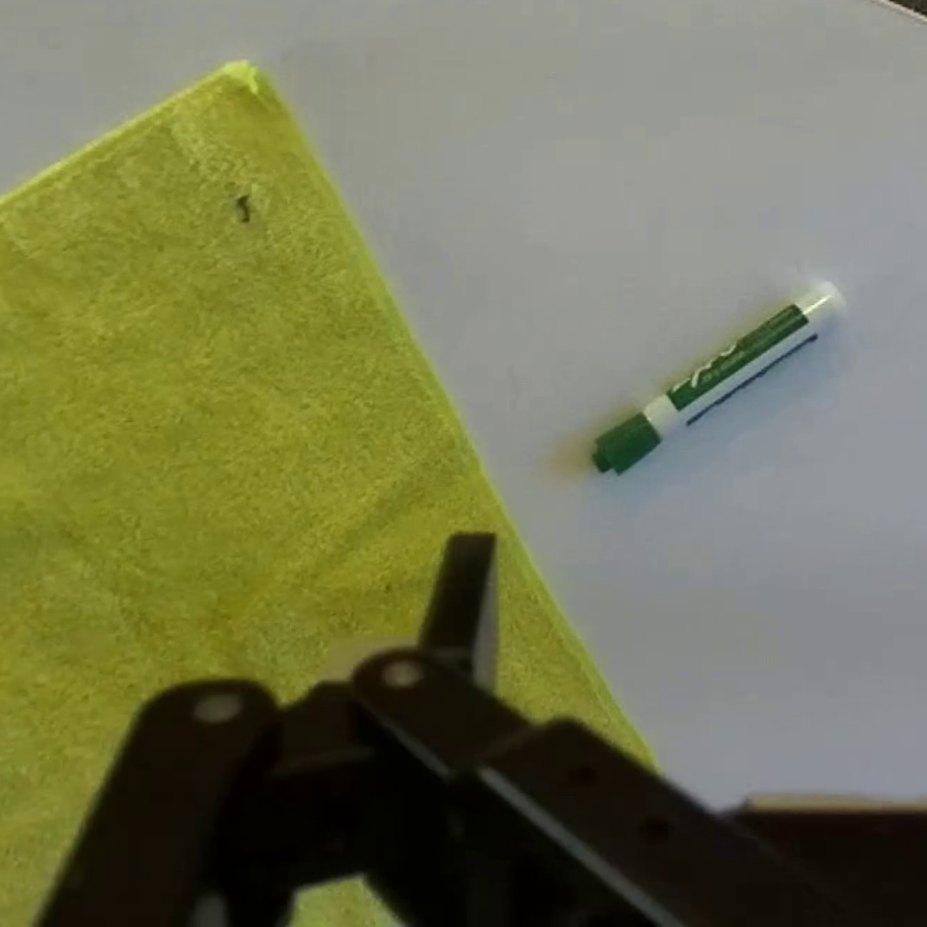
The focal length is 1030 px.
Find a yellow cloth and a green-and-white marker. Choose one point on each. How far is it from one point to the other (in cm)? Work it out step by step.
Yellow cloth: pixel (80, 478), depth ≈ 40.5 cm
Green-and-white marker: pixel (787, 331), depth ≈ 42.3 cm
Difference in the image plane ≈ 28.7 cm
Depth difference = 42.3 - 40.5 = 1.8 cm
Distance = sqrt(difference in the image plane^2 + depth difference^2) = sqrt(28.7^2 + 1.8^2) = 28.8 cm
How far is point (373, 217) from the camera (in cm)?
39.3
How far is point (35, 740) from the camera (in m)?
0.440
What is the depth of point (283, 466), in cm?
41.4
